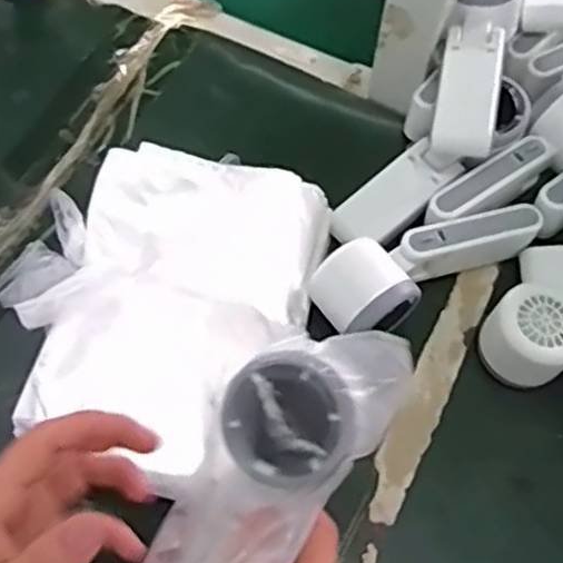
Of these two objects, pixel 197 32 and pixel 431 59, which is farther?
pixel 197 32

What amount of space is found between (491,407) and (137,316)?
0.240 metres

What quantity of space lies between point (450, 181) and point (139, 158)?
0.714ft

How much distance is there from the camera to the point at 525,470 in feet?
1.615

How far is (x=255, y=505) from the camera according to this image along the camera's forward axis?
332mm

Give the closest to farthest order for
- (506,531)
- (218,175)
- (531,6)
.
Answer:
(506,531)
(218,175)
(531,6)

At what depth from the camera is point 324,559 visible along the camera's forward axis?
349mm

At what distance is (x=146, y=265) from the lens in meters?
0.478

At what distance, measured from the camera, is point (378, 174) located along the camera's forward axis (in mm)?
556

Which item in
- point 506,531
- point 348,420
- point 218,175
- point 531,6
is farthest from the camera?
point 531,6

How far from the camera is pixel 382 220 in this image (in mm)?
543

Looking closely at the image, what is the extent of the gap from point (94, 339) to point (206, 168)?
0.141m

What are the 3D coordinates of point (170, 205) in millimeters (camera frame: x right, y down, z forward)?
(-73, -51, 513)

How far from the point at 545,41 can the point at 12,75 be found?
0.428 meters

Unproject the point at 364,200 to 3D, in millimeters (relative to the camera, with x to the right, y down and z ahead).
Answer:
(59, -57, 549)

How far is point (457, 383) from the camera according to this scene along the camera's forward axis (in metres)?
0.517

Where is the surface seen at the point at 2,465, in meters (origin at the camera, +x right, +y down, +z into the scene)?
(-0.126, 0.083, 0.346)

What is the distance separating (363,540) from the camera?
1.541 feet

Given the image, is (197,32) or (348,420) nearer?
(348,420)

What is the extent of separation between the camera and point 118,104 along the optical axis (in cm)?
60.7

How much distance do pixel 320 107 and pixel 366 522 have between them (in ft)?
1.002

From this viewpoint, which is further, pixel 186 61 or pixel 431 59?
pixel 186 61

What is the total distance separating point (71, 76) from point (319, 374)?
1.351 feet
